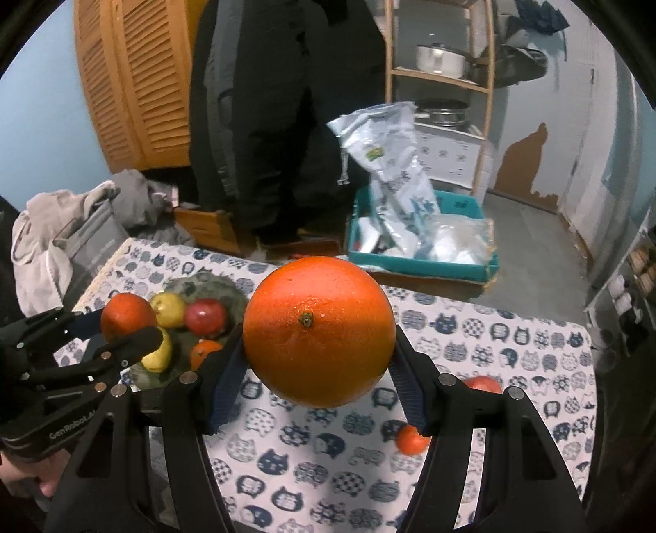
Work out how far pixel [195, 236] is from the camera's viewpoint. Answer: roughly 100.7 cm
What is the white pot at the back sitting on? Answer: A wooden-framed shelf rack.
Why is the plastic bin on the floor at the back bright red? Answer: It isn't red; it's teal.
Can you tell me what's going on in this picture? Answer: A black gripper holds an orange above a table with an owl-patterned cloth and more fruit, in a room with hanging coats, shelves and a bin of plastic bags.
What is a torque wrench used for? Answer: Tightening bolts to a set torque.
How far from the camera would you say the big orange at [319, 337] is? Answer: roughly 8.8 cm
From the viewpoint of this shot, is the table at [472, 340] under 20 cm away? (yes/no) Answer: no
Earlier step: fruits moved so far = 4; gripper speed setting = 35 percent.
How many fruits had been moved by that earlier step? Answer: 4 fruits
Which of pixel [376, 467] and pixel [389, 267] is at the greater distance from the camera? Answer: pixel [389, 267]
